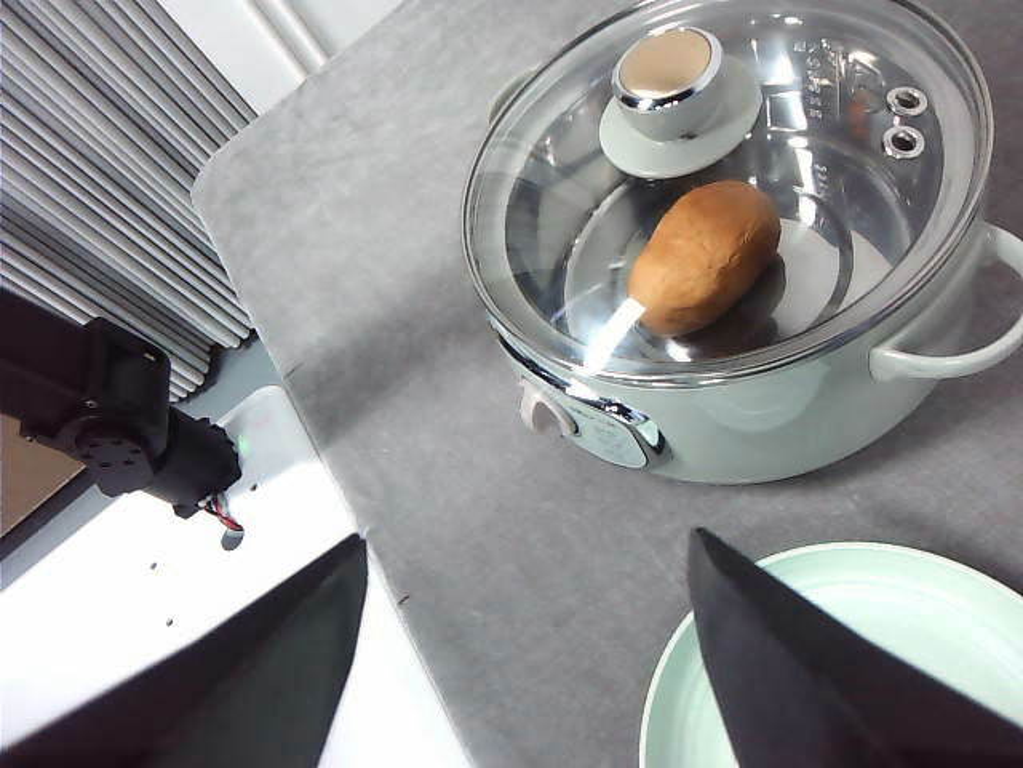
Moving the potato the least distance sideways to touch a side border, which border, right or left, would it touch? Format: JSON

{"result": "right"}

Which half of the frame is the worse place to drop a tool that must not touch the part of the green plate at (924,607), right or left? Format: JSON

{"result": "right"}

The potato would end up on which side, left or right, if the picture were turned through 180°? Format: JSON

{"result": "left"}

